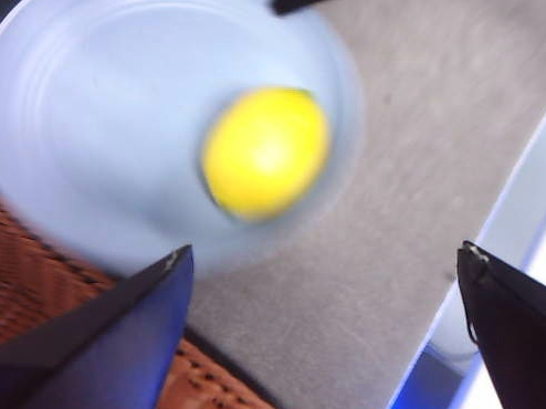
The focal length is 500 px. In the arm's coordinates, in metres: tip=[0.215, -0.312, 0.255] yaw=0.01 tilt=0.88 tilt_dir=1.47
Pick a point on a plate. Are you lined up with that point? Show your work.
Plate: pixel (106, 75)
Going straight down, the gripper lands at: (281, 373)
Gap right in the image ≈ -0.110 m
Gap up in the image ≈ 0.136 m
Image right, in the arm's axes = (cos(yaw), sin(yaw)) = (cos(0.01), sin(0.01)) = (1.000, 0.010)
Image up, in the arm's axes = (-sin(yaw), cos(yaw)) = (-0.010, 1.000)
Move = gap right × image right + gap up × image up = -0.110 × (1.000, 0.010) + 0.136 × (-0.010, 1.000) = (-0.111, 0.135) m
Target = tip + move = (0.215, -0.312) + (-0.111, 0.135) = (0.104, -0.177) m
Distance to move = √((-0.111)² + 0.135²) = 0.175 m
Lined up (within 0.02 m)? 0.175 ≥ 0.02, so no
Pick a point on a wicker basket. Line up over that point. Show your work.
Wicker basket: pixel (21, 284)
Going straight down, the gripper lands at: (281, 373)
Gap right in the image ≈ -0.171 m
Gap up in the image ≈ 0.048 m
Image right, in the arm's axes = (cos(yaw), sin(yaw)) = (cos(0.01), sin(0.01)) = (1.000, 0.010)
Image up, in the arm's axes = (-sin(yaw), cos(yaw)) = (-0.010, 1.000)
Move = gap right × image right + gap up × image up = -0.171 × (1.000, 0.010) + 0.048 × (-0.010, 1.000) = (-0.171, 0.046) m
Target = tip + move = (0.215, -0.312) + (-0.171, 0.046) = (0.044, -0.266) m
Distance to move = √((-0.171)² + 0.046²) = 0.177 m
Lined up already (within 0.02 m)? 0.177 ≥ 0.02, so no
